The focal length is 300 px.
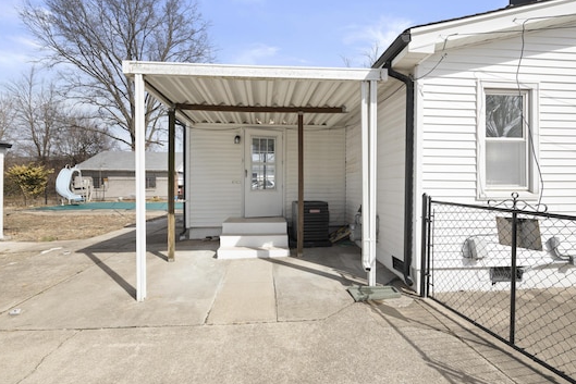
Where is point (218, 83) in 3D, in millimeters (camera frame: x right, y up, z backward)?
(-1019, 1594, -4277)

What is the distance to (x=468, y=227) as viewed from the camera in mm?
3943

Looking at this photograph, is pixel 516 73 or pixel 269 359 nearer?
pixel 269 359

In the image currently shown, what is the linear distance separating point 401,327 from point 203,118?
5535 mm

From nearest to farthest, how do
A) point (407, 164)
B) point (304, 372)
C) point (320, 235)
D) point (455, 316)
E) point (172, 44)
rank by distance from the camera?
point (304, 372) < point (455, 316) < point (407, 164) < point (320, 235) < point (172, 44)

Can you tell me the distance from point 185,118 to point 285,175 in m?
2.59

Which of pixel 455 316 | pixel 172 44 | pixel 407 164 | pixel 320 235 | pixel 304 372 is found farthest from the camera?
pixel 172 44

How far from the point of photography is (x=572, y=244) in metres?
4.08

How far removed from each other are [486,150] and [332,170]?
3.66 metres

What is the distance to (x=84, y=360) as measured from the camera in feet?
7.91

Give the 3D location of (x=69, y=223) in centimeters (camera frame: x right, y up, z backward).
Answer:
(-781, -111, -1052)

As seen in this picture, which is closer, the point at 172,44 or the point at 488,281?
the point at 488,281

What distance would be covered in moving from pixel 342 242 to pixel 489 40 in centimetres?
442

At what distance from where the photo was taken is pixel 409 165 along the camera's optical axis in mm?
3918

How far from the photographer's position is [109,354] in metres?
2.50

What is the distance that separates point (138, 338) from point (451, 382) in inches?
102

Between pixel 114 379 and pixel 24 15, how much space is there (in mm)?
26970

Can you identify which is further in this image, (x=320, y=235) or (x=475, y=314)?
(x=320, y=235)

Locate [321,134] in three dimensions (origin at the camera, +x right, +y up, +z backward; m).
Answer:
(0.82, 1.43, -7.28)

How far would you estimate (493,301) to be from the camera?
3.64 m

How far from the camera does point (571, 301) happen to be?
362 cm

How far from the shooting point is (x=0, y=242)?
7024 mm

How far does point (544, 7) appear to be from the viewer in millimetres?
3674
